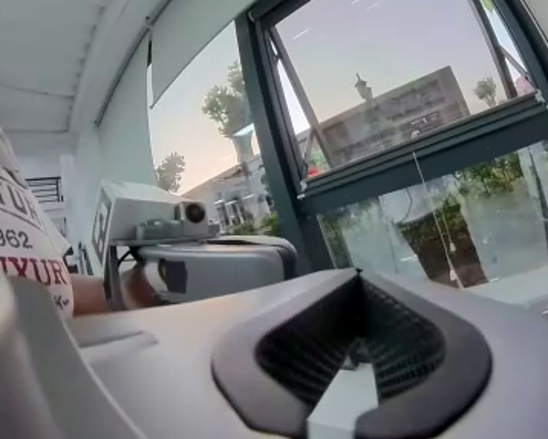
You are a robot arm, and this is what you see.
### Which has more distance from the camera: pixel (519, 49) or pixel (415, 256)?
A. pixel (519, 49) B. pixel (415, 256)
B. pixel (415, 256)

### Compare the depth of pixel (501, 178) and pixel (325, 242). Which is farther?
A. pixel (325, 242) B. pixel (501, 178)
A. pixel (325, 242)

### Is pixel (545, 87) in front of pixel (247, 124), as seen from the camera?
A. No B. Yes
B. Yes

